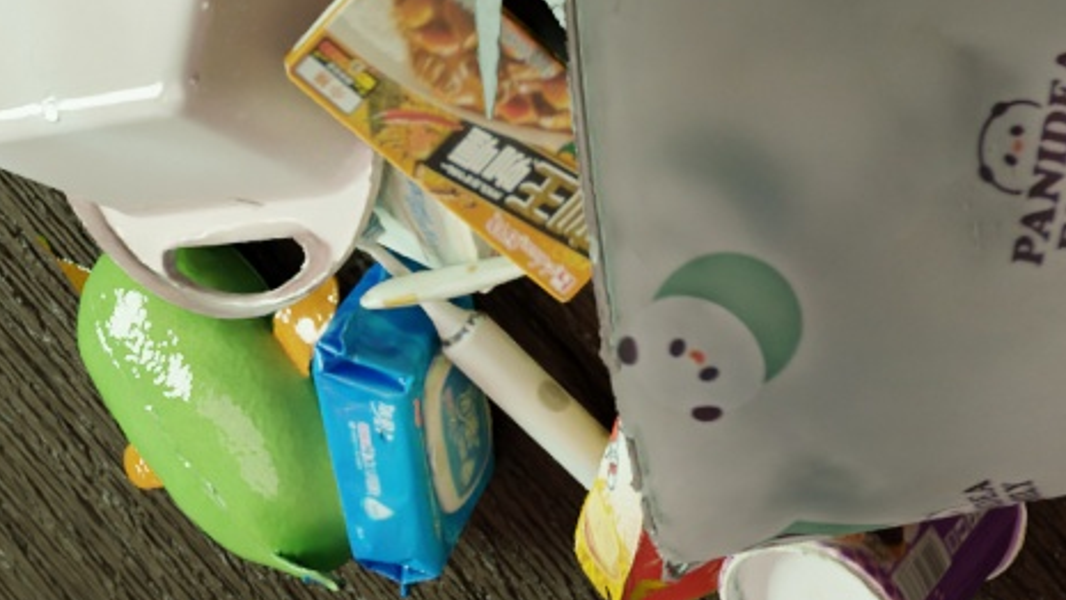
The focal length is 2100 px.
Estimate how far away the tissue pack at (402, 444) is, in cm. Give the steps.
Endpoints: (373, 266), (441, 573)
Physical size ≈ 14.7 cm
Size in the image = √((441 − 373)² + (573 − 266)²) = 314 px
Depth = focal length × physical size ÷ size in the image = 2100 × 14.7 ÷ 314 = 98.3 cm
